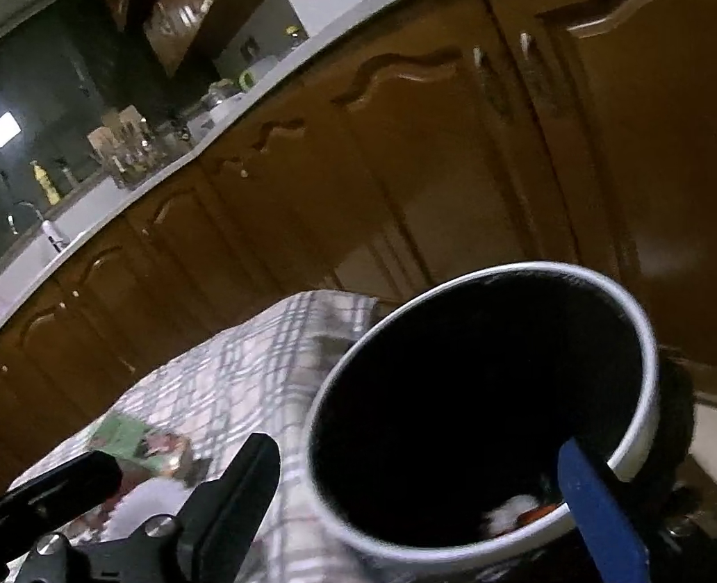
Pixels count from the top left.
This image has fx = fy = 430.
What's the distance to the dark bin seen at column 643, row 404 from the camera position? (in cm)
14 cm
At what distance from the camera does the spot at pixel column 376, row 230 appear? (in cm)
97 cm
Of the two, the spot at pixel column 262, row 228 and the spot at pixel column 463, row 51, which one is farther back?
the spot at pixel column 262, row 228
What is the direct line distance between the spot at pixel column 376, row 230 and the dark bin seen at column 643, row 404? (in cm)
85 cm
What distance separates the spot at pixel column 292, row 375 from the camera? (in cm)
34 cm
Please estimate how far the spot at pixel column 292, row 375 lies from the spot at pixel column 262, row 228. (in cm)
122 cm
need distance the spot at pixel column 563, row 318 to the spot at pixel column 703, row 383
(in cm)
51 cm
